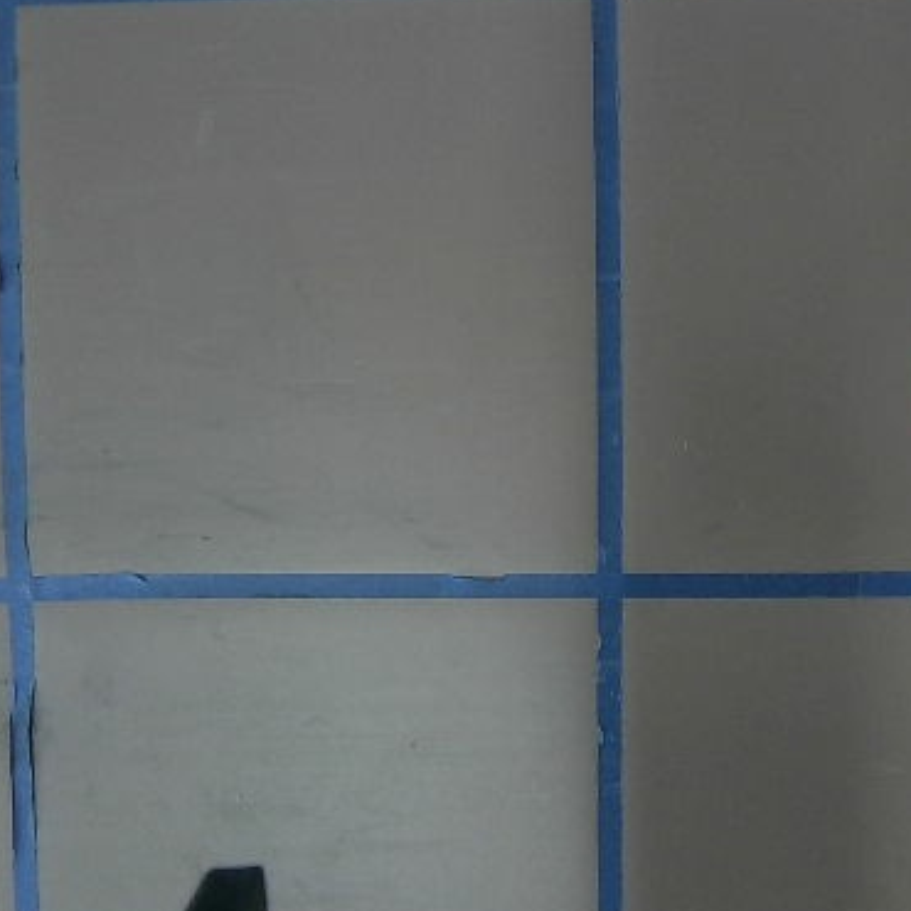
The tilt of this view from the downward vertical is 7°.
